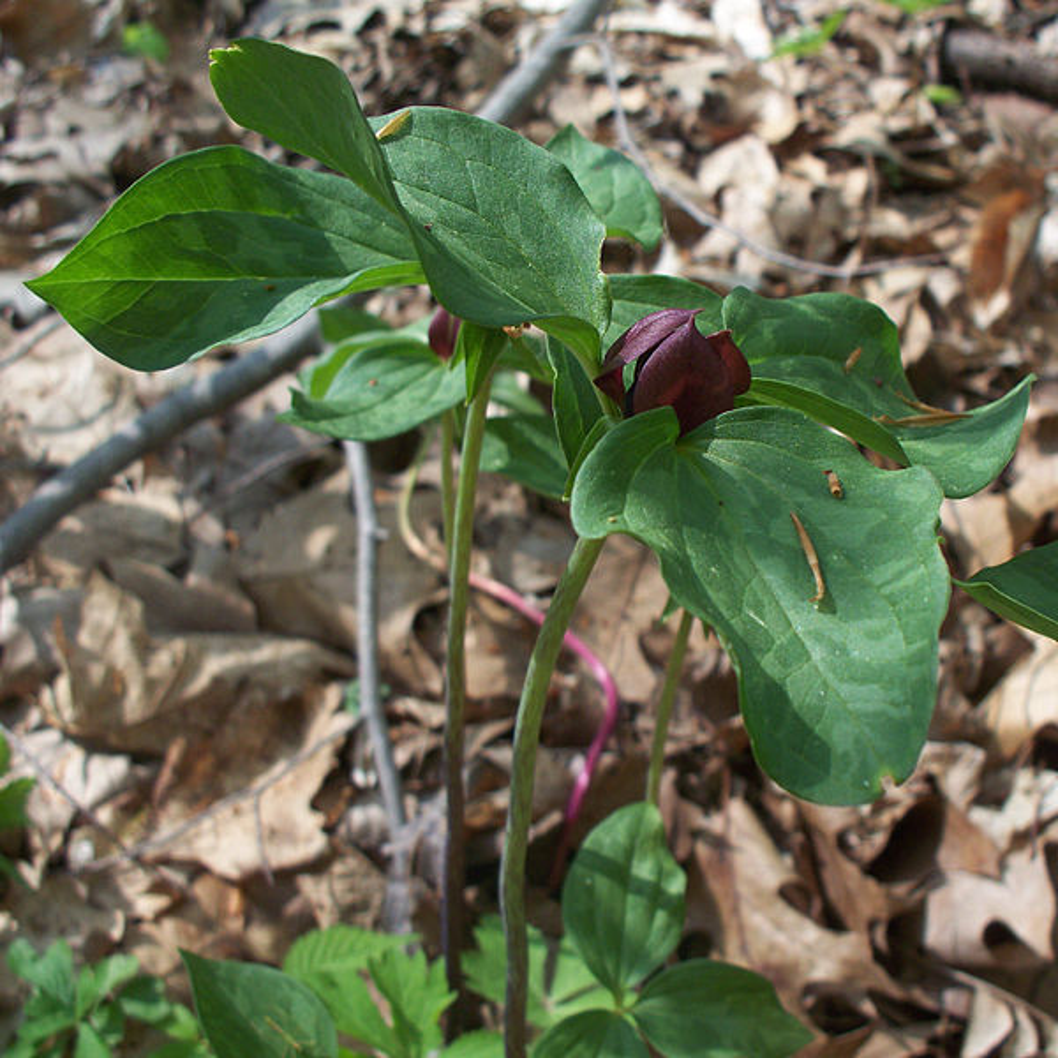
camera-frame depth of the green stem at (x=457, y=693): 17 inches
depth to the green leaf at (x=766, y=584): 12 inches
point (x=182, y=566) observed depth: 25 inches
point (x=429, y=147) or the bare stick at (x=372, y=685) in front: point (x=429, y=147)
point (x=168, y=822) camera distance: 22 inches
